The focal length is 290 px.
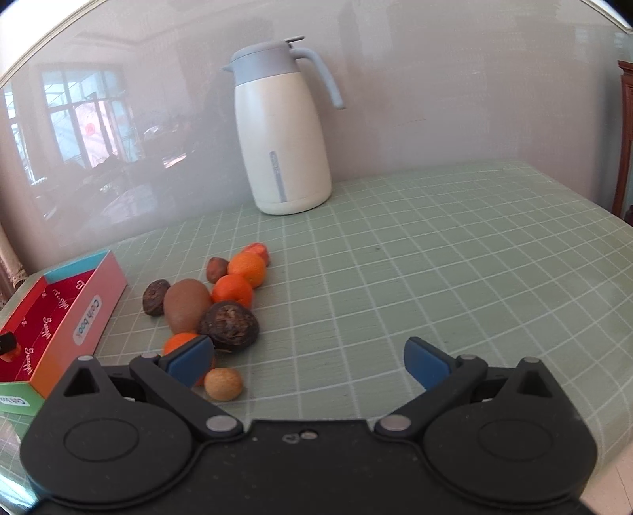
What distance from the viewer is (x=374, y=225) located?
0.369m

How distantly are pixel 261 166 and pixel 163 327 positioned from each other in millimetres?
259

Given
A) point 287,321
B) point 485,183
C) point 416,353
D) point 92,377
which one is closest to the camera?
point 92,377

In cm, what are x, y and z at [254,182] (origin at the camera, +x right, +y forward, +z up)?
(-8.6, 43.7, 13.3)

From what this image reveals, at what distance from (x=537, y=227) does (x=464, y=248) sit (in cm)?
12.7

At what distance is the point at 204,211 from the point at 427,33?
0.578 m

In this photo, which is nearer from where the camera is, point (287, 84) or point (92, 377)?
point (92, 377)

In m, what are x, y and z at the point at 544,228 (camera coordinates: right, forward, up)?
(0.303, 0.291, 0.052)

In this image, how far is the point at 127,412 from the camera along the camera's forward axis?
0.052 metres

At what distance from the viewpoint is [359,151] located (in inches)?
20.58

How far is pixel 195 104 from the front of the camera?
0.449 metres

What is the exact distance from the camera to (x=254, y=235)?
0.413 metres

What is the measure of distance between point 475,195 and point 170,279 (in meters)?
0.462

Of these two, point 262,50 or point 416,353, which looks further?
point 262,50

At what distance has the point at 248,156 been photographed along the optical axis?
412mm

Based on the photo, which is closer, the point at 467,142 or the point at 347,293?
the point at 347,293

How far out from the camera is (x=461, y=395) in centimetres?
6.6

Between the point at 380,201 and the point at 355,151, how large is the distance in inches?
6.16

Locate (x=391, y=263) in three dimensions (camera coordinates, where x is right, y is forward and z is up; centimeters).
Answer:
(8.4, 29.8, 0.6)

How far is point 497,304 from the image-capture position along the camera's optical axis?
0.717 ft

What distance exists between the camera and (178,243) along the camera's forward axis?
44.3 cm

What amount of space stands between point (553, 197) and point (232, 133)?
576mm

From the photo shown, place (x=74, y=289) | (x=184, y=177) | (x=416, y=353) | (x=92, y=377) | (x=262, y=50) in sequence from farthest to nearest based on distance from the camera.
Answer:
(x=184, y=177), (x=74, y=289), (x=262, y=50), (x=416, y=353), (x=92, y=377)
